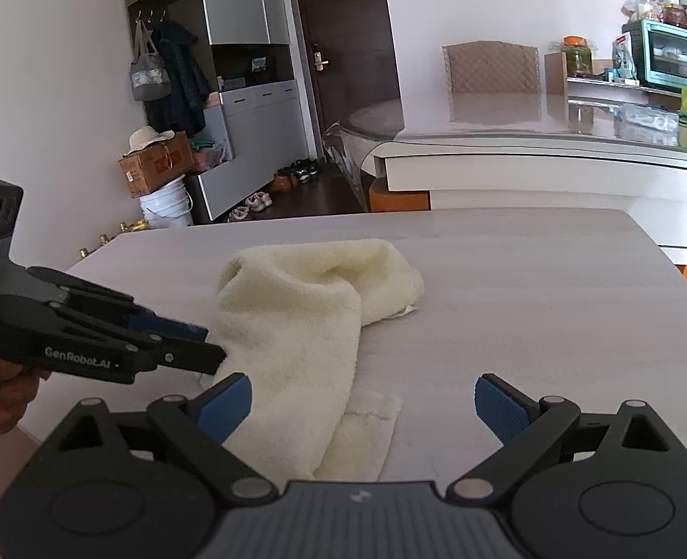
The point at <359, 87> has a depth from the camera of 314.7 cm.
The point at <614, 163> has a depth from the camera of 32.1 cm.
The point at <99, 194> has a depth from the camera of 175.8 cm.
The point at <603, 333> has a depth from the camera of 19.9 cm.
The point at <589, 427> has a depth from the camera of 7.2 cm.
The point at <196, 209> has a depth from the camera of 224.2 cm.
